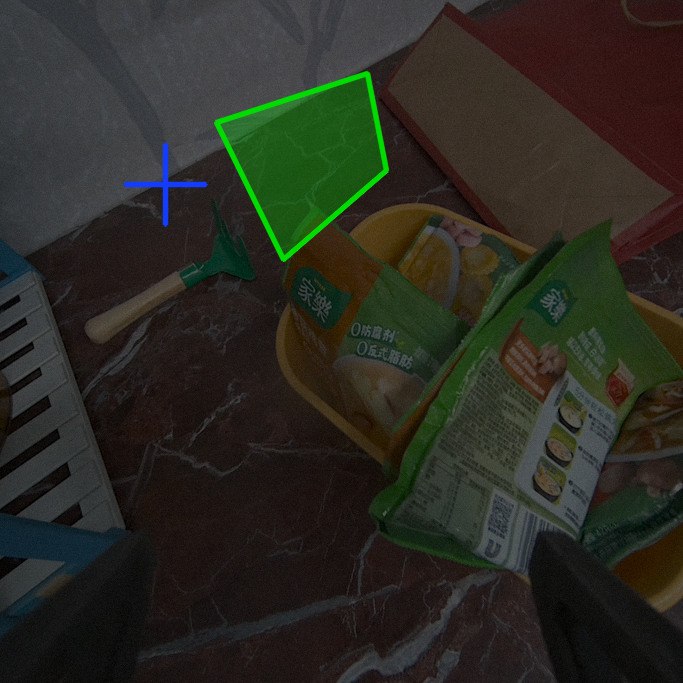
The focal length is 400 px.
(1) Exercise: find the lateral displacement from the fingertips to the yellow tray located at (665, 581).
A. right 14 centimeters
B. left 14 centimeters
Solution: A
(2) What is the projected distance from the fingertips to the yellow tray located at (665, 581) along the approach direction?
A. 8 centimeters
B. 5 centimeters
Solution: B
